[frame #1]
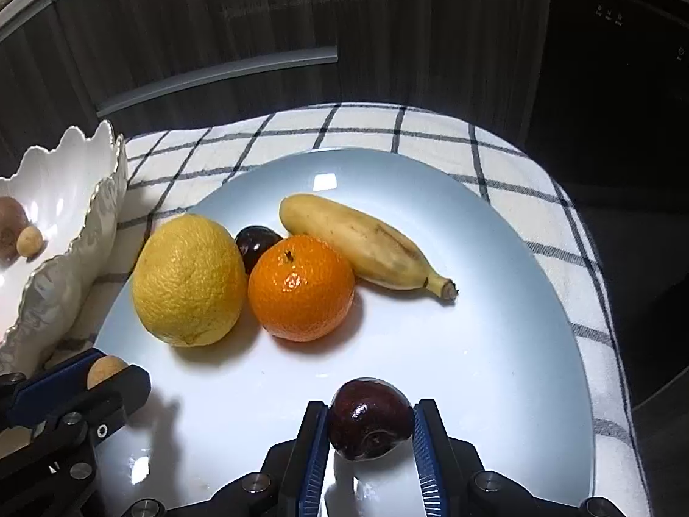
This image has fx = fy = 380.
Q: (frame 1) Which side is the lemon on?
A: left
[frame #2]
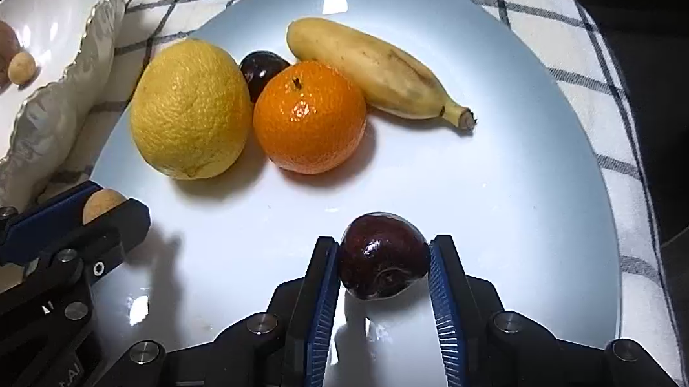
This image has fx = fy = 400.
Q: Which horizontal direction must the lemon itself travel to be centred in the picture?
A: right
